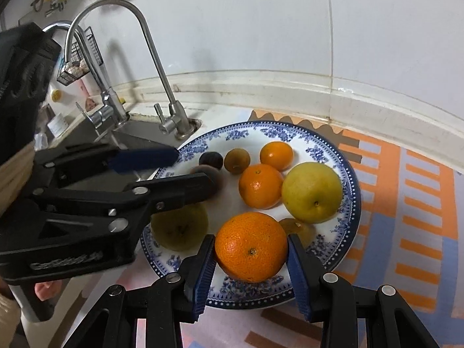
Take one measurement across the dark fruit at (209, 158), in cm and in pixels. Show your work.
Actual size ~ 2.6 cm
Edge pixels: (200, 156), (223, 162)
Size in pixels = sqrt((223 - 200)**2 + (162 - 156)**2) = 24 px
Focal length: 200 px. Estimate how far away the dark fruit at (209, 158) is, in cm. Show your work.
Distance from the camera = focal length * actual size / size in pixels = 200 * 2.6 / 24 = 21.7 cm
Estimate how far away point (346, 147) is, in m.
0.219
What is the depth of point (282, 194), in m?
0.159
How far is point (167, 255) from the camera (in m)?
0.156
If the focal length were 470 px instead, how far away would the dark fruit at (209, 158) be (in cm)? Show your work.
Distance from the camera = focal length * actual size / size in pixels = 470 * 2.6 / 24 = 50.9 cm
